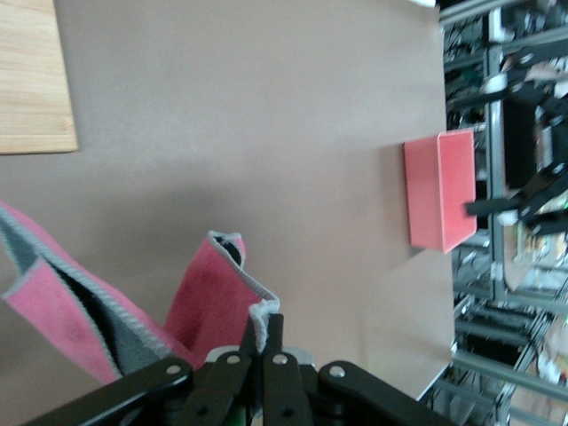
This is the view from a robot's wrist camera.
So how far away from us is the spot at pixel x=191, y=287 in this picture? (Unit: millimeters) 225 millimeters, roughly.
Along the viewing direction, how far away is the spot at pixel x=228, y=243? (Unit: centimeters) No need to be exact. Roughly 23 centimeters.
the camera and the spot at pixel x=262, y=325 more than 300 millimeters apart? nope
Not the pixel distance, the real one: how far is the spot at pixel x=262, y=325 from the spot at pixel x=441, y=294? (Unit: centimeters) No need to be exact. Looks like 115 centimeters.
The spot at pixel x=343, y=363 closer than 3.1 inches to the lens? nope
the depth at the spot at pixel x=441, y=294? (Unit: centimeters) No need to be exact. Somewhere near 115 centimeters.
